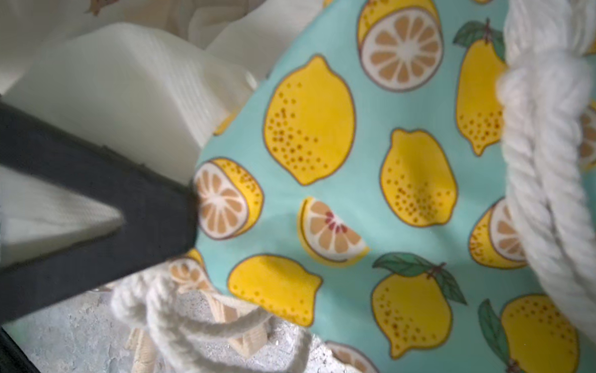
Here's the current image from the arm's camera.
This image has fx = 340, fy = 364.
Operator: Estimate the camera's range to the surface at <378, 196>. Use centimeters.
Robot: About 7.7 centimeters from the camera.
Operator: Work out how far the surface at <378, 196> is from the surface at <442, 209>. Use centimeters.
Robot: It comes to 1.7 centimeters.
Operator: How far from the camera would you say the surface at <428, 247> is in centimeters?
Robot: The depth is 7.9 centimeters.
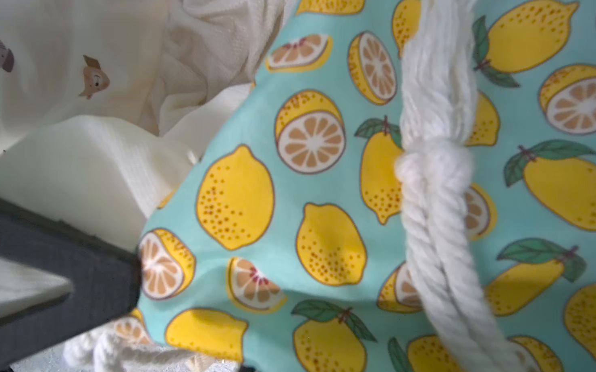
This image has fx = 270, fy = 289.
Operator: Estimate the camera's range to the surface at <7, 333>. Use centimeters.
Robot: About 5.5 centimeters from the camera.
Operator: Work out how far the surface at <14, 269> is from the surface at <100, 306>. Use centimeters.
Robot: It comes to 2.2 centimeters.
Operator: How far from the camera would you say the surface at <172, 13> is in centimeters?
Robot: The depth is 17.4 centimeters.
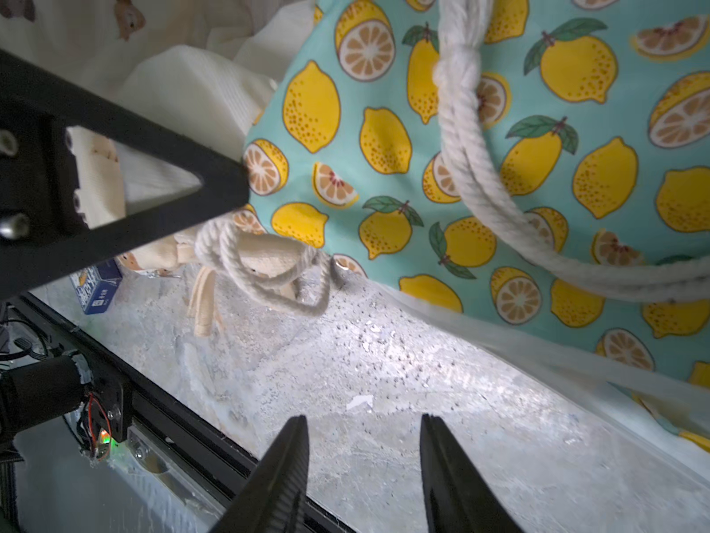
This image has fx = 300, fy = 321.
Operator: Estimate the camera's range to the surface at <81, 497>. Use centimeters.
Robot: About 42.1 centimeters from the camera.
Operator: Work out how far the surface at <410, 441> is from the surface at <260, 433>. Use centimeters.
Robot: It comes to 13.0 centimeters.
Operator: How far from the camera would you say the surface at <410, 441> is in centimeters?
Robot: The depth is 17.4 centimeters.
